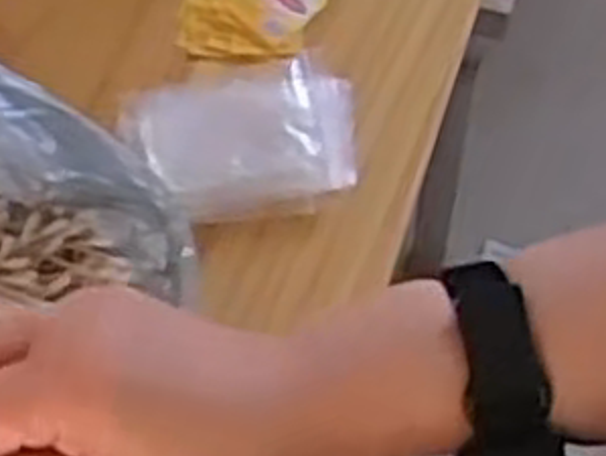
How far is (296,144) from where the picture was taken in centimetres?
72.6

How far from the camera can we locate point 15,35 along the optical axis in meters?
0.803

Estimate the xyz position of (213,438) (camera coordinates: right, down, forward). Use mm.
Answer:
(-28, 66, 450)

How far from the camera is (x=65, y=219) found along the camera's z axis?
0.637m

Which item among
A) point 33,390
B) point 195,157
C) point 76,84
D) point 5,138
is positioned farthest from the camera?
point 76,84

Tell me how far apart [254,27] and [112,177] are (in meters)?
0.195

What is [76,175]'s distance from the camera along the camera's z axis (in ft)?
1.959

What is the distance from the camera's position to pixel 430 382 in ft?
1.518

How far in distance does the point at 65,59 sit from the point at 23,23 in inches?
1.24

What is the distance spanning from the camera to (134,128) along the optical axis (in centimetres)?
75.1

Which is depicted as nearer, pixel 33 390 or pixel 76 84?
pixel 33 390

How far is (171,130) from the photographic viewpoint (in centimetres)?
73.1

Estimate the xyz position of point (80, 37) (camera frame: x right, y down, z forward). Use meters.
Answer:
(-0.128, -0.110, 0.807)

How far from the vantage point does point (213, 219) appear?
0.724 m

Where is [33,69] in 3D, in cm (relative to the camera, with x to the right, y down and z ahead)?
(-15.4, -9.1, 80.7)

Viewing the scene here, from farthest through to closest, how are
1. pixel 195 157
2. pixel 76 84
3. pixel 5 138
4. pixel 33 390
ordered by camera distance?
1. pixel 76 84
2. pixel 195 157
3. pixel 5 138
4. pixel 33 390

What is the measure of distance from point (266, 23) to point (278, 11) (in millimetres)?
10

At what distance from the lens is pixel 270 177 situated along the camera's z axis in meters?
0.722

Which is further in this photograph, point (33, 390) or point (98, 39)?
point (98, 39)

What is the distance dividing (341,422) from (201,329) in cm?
5.7

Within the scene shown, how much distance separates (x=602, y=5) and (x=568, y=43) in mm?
70

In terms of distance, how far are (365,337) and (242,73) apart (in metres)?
0.319

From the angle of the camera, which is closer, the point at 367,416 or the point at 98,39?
the point at 367,416
